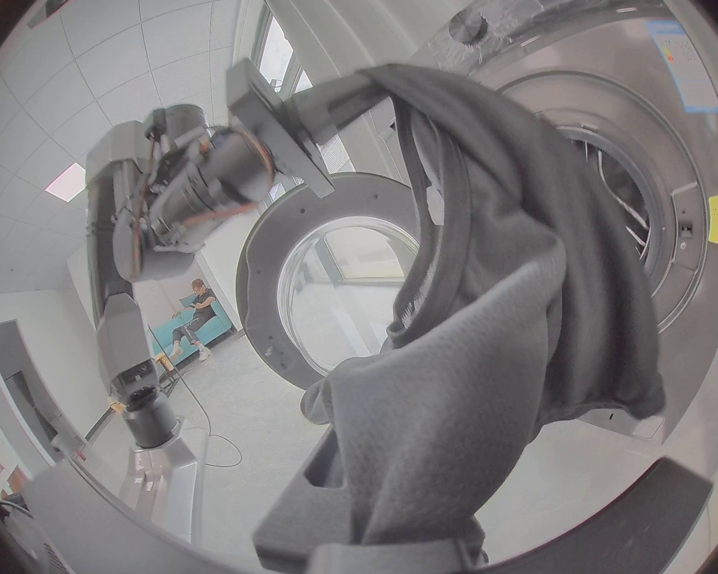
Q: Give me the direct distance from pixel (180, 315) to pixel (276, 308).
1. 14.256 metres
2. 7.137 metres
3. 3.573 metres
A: 3
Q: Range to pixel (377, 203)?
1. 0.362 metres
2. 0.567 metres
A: 1
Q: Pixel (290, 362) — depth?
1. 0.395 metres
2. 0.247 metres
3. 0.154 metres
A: 1
